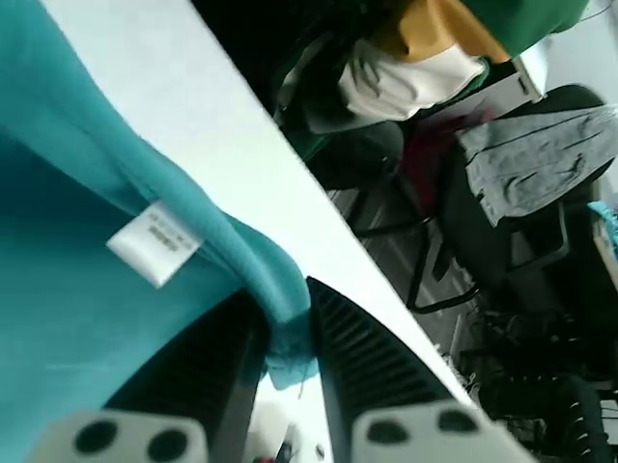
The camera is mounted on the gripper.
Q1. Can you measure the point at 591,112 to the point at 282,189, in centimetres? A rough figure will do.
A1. 121 cm

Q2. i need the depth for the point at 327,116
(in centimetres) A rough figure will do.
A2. 57 cm

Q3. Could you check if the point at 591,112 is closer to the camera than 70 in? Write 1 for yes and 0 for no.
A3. 1

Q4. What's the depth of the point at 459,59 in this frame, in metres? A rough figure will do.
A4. 0.45 m

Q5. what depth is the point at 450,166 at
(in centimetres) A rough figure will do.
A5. 142 cm

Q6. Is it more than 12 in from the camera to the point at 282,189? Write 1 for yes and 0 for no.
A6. 1

